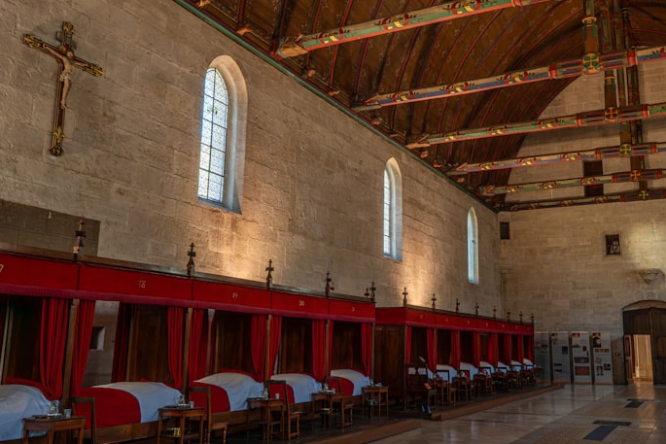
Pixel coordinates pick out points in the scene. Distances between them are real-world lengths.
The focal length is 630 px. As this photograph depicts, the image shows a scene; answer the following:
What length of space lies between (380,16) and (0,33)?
322 inches

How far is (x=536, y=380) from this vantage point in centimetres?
2199

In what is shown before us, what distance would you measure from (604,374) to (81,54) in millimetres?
19726

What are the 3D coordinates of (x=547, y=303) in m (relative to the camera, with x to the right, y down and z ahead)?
(8.04, 3.06, 23.01)

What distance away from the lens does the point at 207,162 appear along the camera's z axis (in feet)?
35.4

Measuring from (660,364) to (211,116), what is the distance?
59.5ft

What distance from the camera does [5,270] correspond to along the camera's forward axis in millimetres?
5871

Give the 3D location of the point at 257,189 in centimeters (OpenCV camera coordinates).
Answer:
(-133, -57, 1137)

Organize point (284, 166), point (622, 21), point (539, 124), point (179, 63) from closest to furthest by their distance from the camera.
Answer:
point (179, 63) < point (284, 166) < point (539, 124) < point (622, 21)

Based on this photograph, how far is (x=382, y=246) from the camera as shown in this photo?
1549 centimetres

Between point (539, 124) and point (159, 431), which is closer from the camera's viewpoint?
point (159, 431)

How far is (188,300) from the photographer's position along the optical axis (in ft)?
25.9

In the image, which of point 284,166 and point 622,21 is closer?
point 284,166

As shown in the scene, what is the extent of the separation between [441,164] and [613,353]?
946cm

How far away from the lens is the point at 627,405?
46.0 feet

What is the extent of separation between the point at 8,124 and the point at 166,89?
2.67 m

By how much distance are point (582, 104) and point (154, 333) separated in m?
19.3

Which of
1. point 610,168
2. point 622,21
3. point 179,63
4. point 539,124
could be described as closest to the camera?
point 179,63

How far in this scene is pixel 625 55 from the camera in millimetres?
11395

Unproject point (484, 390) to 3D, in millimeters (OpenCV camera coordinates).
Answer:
(4072, 4513, 16631)

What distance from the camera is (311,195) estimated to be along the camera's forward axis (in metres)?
12.8

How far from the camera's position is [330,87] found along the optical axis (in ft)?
44.6

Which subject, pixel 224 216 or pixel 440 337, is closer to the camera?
pixel 224 216
